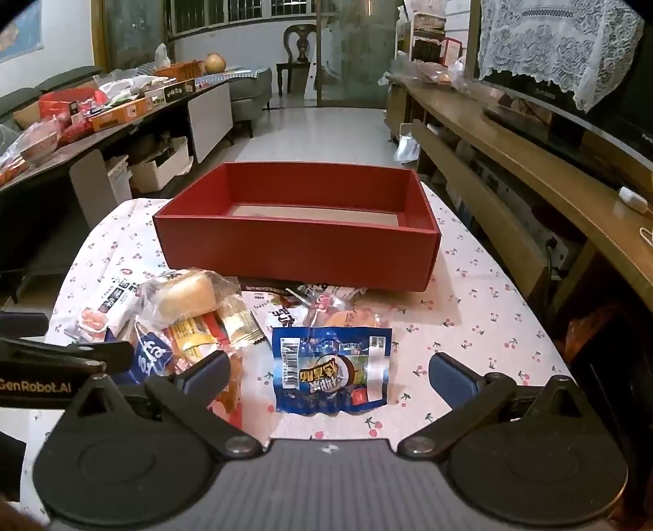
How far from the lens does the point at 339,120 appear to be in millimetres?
1958

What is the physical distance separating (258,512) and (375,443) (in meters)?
0.029

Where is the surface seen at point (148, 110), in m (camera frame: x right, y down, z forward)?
(-0.521, -0.498, 0.655)

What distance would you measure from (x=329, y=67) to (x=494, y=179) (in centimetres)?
251.8

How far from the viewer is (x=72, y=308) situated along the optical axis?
0.286m

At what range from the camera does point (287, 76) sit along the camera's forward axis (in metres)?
2.883

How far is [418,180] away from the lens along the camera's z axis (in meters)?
0.359

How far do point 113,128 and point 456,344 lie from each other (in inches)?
34.01

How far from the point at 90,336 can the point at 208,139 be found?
3.866 feet

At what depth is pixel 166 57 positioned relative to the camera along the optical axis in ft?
4.164

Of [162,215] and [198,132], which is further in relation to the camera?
[198,132]

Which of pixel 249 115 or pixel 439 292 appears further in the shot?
pixel 249 115

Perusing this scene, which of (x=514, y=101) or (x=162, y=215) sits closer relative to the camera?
(x=162, y=215)

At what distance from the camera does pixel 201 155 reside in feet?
3.584

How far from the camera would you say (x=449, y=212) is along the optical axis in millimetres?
453

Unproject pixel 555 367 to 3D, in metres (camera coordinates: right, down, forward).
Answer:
(0.237, 0.087, 0.247)

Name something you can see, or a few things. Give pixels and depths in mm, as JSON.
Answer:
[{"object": "blue packet", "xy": [332, 370], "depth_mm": 220}]

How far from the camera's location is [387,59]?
2.129m
